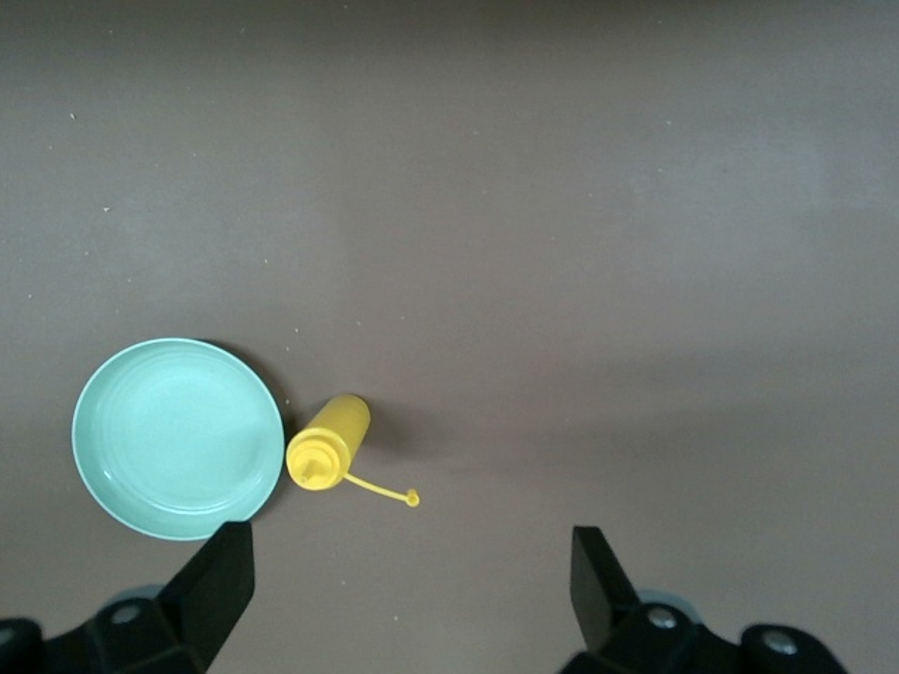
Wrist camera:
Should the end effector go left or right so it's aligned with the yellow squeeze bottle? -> Left
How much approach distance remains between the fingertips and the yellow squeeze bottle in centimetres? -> About 23 cm
